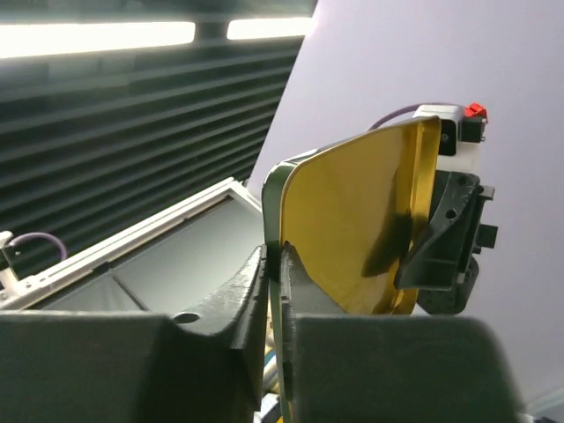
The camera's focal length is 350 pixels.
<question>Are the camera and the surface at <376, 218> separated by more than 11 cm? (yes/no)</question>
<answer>Yes.</answer>
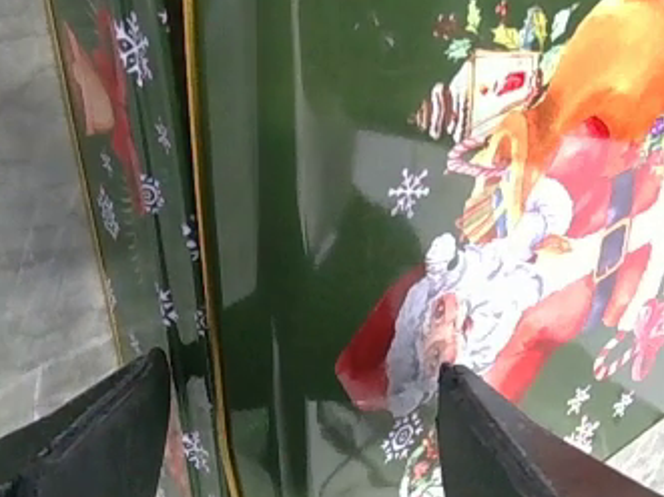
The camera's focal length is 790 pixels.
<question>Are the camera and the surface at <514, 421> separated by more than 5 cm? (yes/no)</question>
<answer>Yes.</answer>
